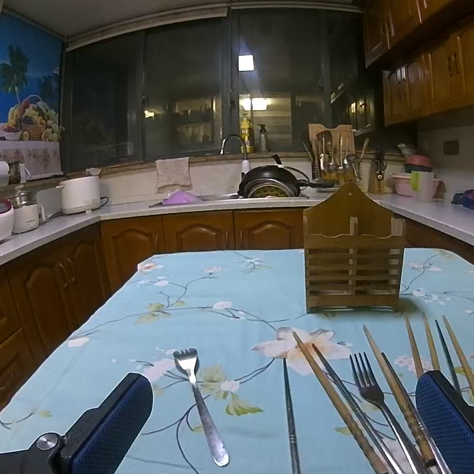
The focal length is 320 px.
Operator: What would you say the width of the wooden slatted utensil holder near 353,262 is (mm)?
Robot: roughly 146 mm
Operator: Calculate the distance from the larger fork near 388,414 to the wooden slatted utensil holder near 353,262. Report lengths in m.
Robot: roughly 0.236 m
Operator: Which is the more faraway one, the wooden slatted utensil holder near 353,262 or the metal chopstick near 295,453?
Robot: the wooden slatted utensil holder
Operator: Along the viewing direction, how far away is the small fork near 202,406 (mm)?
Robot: roughly 282 mm
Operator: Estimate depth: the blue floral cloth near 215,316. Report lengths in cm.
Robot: roughly 46.4 cm
